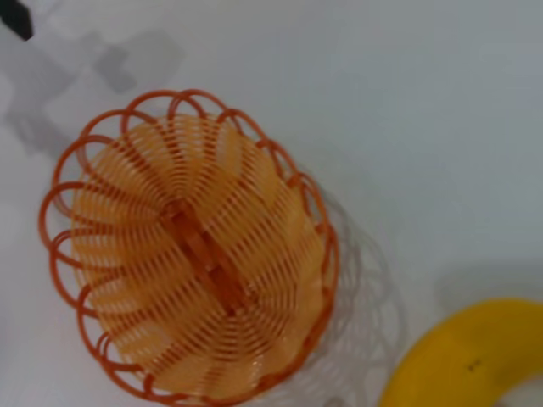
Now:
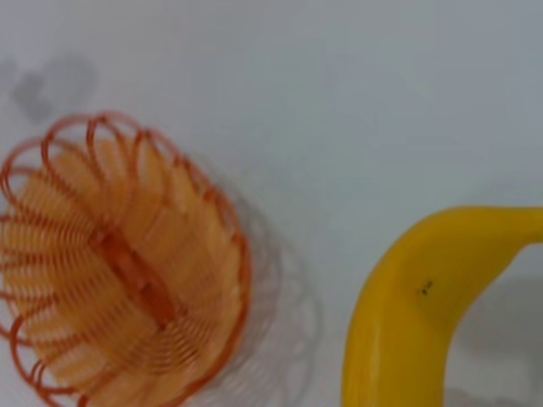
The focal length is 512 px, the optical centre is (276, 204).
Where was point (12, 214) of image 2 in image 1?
[85, 182]
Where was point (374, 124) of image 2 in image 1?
[473, 120]
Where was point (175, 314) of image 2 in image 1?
[245, 300]
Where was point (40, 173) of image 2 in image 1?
[117, 144]
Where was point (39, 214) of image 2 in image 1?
[112, 185]
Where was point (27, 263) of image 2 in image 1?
[97, 232]
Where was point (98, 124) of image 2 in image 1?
[182, 99]
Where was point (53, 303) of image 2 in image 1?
[120, 276]
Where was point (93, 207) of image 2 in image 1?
[167, 183]
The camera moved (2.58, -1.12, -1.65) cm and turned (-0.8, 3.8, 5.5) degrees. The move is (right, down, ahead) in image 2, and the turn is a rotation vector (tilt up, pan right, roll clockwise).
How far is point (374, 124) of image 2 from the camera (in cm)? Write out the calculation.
Same point in image 1: (473, 120)
Lens distortion: small
Without the rotation = (473, 120) rotated by (0.8, -3.8, -5.5) degrees = (426, 98)
Disparity in x = 426 - 374 = 52 px
Pixels from centre = 426 - 276 = 150 px
Depth = (focal length * move right - pixels from centre * move ahead) / disparity = (512 * 2.58 - 150 * (-1.65)) / 52 = (1320.96 - (-247.5)) / 52 = 1568.46 / 52 = 30.2 cm
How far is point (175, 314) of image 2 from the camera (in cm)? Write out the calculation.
Same point in image 1: (245, 300)
Lens distortion: small
Without the rotation = (245, 300) rotated by (0.8, -3.8, -5.5) degrees = (220, 297)
Disparity in x = 220 - 175 = 45 px
Pixels from centre = 220 - 276 = -56 px
Depth = (focal length * move right - pixels from centre * move ahead) / disparity = (512 * 2.58 - (-56) * (-1.65)) / 45 = (1320.96 - 92.4) / 45 = 1228.56 / 45 = 27.3 cm
